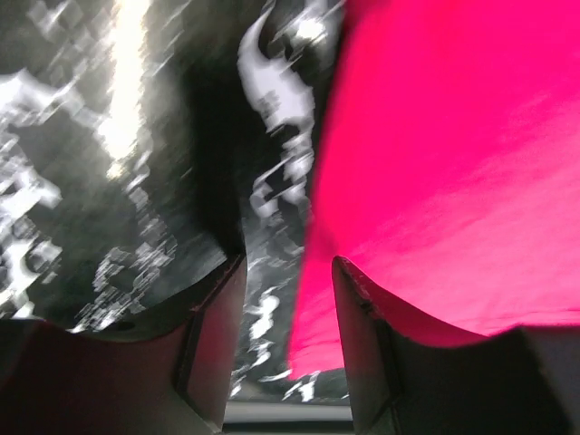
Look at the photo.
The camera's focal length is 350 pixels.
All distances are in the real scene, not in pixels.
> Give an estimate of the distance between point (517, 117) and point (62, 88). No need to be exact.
I get 16 cm.
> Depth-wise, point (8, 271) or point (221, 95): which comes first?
Point (221, 95) sits closer.
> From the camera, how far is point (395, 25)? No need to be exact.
It's roughly 11 cm from the lens.
